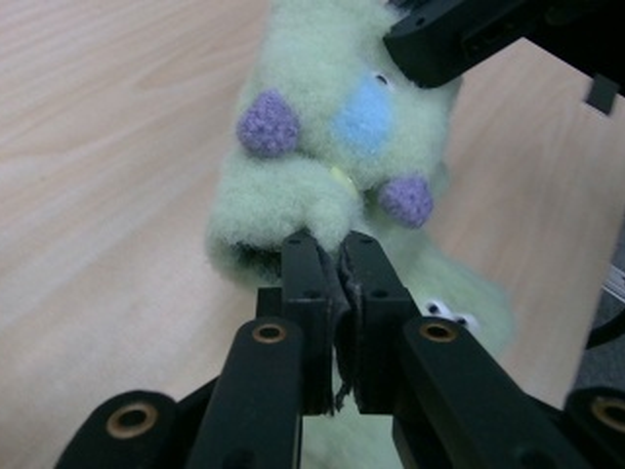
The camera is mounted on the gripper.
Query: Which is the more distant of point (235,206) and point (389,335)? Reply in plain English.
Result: As for point (235,206) and point (389,335), the farther away is point (235,206).
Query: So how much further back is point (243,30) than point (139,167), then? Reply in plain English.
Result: Point (243,30) sits deeper in the scene than point (139,167), by 7.2 centimeters.
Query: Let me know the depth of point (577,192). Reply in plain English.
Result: Point (577,192) sits 26.3 centimeters from the camera.
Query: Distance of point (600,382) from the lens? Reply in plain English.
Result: The distance between the lens and point (600,382) is 97.7 centimeters.
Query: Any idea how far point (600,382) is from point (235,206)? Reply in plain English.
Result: The Euclidean distance from point (600,382) to point (235,206) measures 115.9 centimeters.
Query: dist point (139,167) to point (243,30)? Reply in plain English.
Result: Measured in 3D, the distance from point (139,167) to point (243,30) is 12.7 centimeters.
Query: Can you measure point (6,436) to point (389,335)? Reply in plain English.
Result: The estimated distance from point (389,335) to point (6,436) is 13.5 centimeters.
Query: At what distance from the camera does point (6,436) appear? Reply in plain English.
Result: From the viewpoint of this photo, point (6,436) is 13.0 centimeters away.
